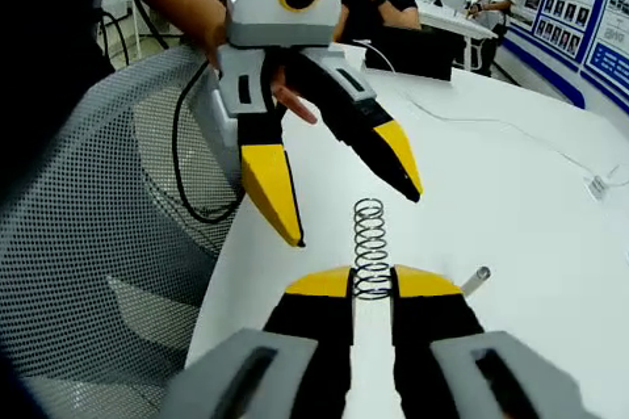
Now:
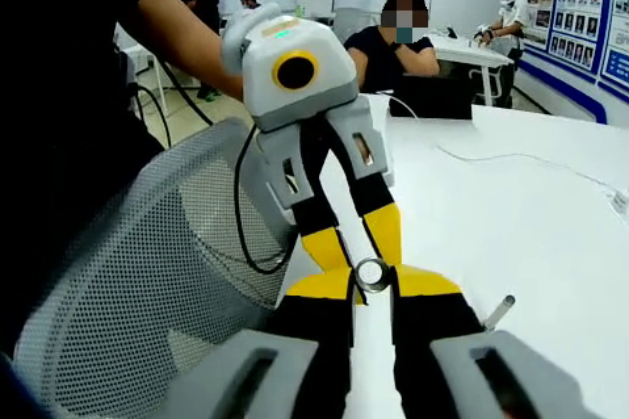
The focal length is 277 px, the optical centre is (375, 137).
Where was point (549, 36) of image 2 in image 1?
[537, 18]
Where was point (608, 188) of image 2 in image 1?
[587, 171]
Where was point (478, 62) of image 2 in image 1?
[462, 31]
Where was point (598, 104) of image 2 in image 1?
[577, 92]
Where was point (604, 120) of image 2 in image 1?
[583, 107]
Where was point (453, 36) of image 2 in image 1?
[439, 4]
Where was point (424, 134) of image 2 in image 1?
[399, 88]
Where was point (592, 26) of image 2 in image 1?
[582, 17]
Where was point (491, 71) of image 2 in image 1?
[474, 42]
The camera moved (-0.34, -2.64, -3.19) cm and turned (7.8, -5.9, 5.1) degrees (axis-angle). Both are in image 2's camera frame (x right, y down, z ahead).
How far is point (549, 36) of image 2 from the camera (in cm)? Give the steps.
Match in image 1: (537, 18)
Lens distortion: too large to triangulate
Estimated depth ≈ 306.9 cm
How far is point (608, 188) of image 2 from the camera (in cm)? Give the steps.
Match in image 1: (587, 171)
Lens distortion: too large to triangulate
Estimated depth ≈ 45.4 cm
